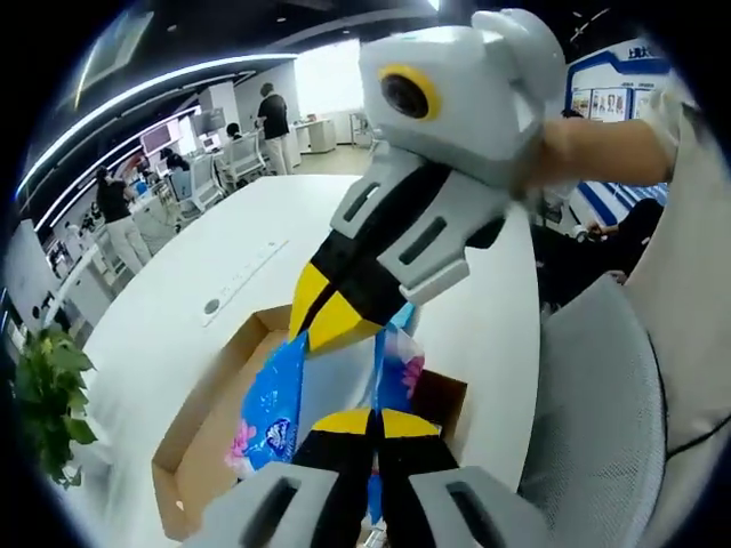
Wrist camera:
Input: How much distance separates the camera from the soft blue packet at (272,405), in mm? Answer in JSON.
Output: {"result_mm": 105}
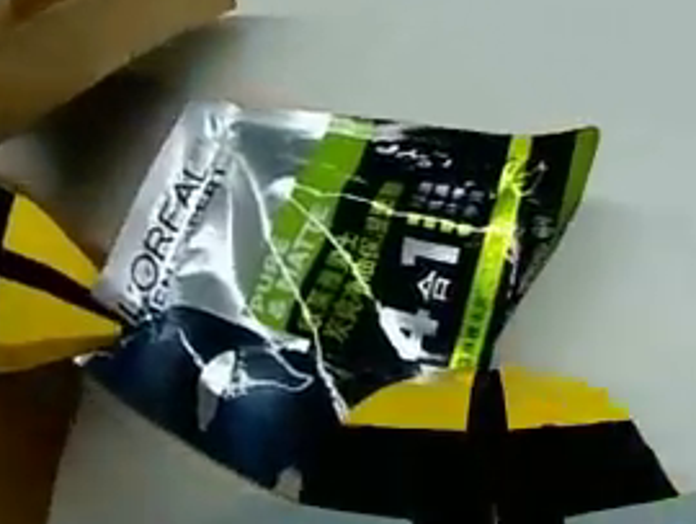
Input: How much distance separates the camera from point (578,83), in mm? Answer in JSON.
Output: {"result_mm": 170}
